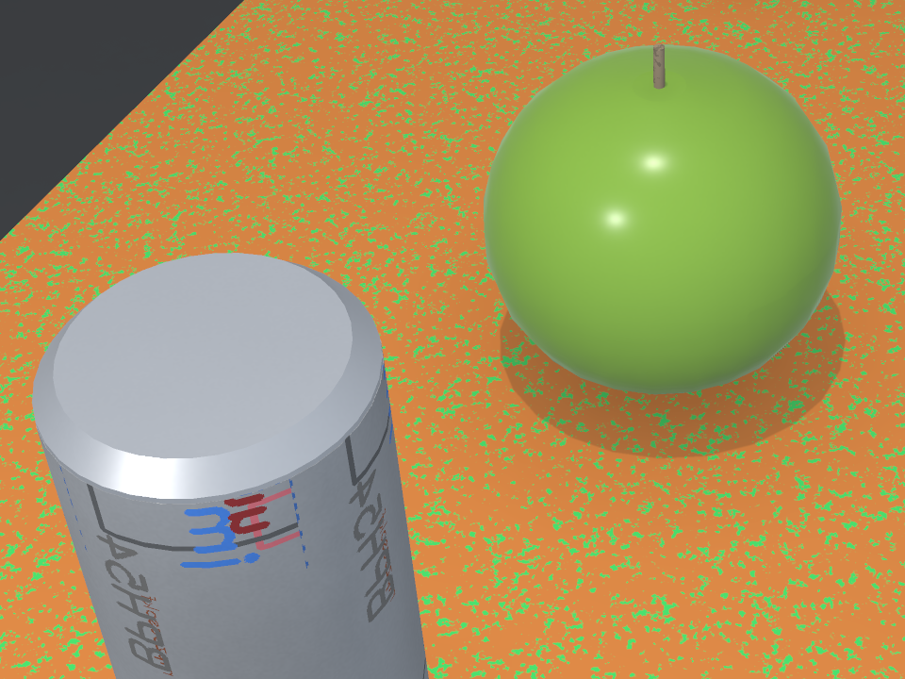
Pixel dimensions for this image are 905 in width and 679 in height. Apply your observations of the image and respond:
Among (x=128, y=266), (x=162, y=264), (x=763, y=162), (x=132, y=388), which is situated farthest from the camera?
(x=128, y=266)

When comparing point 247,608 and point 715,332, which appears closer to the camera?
point 247,608

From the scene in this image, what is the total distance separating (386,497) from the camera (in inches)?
11.80

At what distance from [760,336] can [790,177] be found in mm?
36

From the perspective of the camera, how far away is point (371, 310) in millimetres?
497

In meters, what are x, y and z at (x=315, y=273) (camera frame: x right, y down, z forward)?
(-0.021, -0.010, 0.302)

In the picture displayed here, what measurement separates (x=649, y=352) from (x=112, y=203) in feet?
0.597

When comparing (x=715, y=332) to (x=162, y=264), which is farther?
(x=715, y=332)

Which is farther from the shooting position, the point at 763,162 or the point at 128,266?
the point at 128,266

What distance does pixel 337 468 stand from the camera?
0.282 m

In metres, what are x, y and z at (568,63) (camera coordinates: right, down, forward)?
(0.034, -0.081, 0.570)

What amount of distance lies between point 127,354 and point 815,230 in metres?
0.190

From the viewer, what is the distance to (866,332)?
0.476 meters

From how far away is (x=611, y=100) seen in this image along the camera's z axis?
0.428 metres

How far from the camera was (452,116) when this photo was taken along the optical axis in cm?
55.6

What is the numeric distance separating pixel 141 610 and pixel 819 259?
0.645 ft

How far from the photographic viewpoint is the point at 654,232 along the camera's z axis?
16.28 inches

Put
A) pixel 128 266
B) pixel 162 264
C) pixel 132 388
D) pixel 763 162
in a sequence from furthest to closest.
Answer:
pixel 128 266, pixel 763 162, pixel 162 264, pixel 132 388

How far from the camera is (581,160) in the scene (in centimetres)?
42.1

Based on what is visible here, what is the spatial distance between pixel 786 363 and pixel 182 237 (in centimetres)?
16.7

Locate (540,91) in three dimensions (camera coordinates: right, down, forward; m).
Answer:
(0.021, -0.058, 0.452)

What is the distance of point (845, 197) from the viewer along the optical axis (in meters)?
0.515
